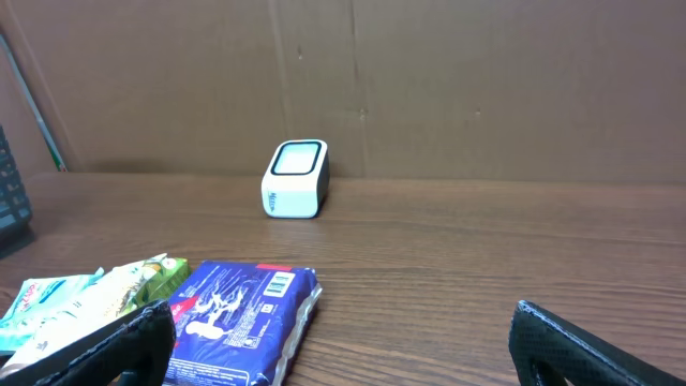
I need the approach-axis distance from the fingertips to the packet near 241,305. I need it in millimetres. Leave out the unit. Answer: 154
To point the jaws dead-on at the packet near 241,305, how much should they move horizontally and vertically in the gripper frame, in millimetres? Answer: left: 84; down: 138
